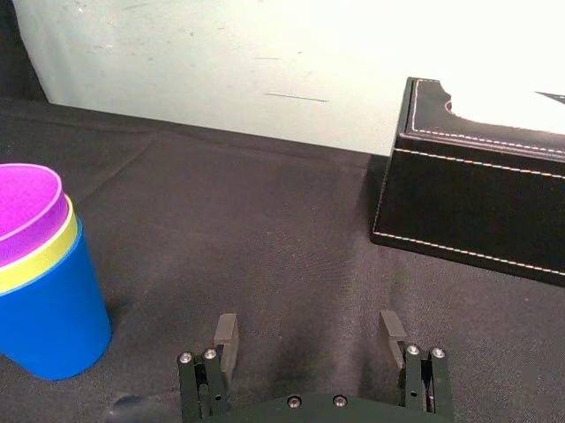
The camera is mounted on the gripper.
farther object (pixel (358, 166) | the tissue @ (512, 111)): pixel (358, 166)
depth to pixel (92, 122): 44cm
the tissue @ (512, 111) ↔ pixel (20, 119) distance: 54cm
